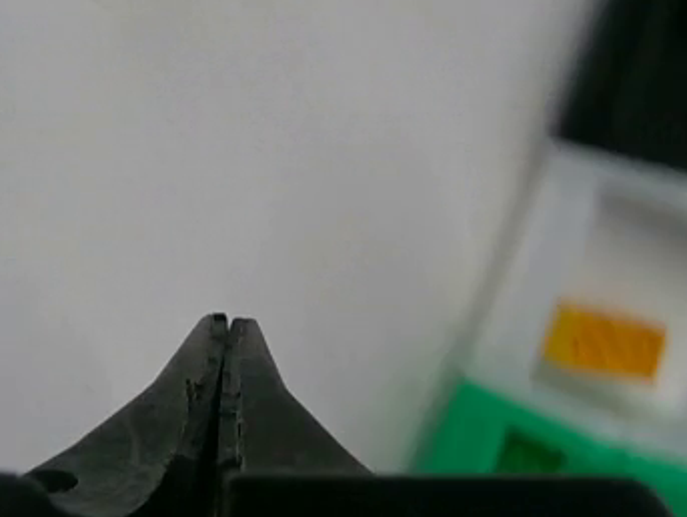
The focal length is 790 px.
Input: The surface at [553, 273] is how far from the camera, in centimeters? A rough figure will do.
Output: 40cm.
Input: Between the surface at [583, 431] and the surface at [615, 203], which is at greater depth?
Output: The surface at [615, 203].
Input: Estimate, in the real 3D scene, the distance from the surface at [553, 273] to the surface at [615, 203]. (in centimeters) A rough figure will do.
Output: 7cm.
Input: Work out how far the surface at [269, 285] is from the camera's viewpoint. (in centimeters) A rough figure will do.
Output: 38cm.
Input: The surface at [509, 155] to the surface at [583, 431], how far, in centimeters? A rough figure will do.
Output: 14cm.
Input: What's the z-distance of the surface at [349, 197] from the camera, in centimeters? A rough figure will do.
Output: 38cm.
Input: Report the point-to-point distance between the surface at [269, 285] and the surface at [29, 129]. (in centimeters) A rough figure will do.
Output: 13cm.
